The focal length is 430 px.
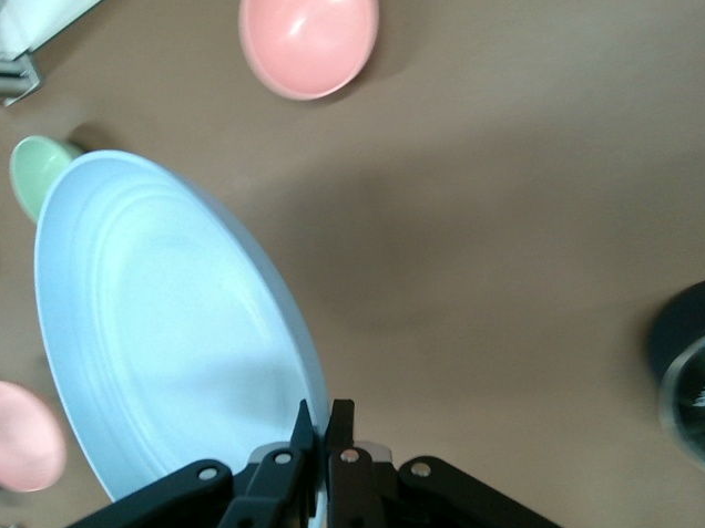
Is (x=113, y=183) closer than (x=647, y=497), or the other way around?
(x=113, y=183)

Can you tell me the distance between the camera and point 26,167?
620 millimetres

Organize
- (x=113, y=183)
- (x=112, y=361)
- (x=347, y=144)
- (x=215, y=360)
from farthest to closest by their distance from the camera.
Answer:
(x=347, y=144)
(x=112, y=361)
(x=215, y=360)
(x=113, y=183)

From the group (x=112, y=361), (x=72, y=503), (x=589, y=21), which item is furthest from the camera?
(x=72, y=503)

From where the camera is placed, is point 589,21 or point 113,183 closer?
point 113,183

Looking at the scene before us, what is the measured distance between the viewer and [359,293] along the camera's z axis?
0.542 metres

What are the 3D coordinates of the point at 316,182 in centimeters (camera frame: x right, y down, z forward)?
(-4.3, -9.8, 51.3)

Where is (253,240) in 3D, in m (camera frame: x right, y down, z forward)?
(-0.033, -0.008, 0.144)

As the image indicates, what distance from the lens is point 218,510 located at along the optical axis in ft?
0.347

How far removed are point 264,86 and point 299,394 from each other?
41.8 cm

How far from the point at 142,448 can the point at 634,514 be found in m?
0.570

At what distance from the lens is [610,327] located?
44.8 cm

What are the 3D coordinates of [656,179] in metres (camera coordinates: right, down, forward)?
(0.281, -0.078, 0.391)

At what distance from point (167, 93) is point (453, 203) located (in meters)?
0.385

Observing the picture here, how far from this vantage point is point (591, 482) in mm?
514

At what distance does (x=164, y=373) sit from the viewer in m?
0.221

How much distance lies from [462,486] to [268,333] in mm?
104

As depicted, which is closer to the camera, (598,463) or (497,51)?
(497,51)

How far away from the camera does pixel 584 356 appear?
468mm

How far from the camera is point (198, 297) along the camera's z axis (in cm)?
19.4

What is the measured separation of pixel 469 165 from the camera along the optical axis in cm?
44.5

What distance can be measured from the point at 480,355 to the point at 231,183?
0.380 metres

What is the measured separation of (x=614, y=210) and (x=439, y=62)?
224mm
